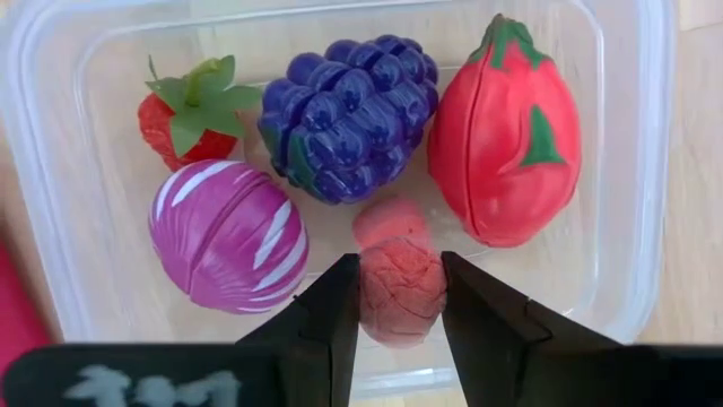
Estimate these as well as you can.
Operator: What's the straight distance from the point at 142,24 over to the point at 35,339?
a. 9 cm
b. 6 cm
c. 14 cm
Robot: c. 14 cm
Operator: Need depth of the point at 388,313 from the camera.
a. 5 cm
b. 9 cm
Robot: b. 9 cm
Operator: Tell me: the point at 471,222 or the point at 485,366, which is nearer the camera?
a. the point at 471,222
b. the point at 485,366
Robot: b. the point at 485,366
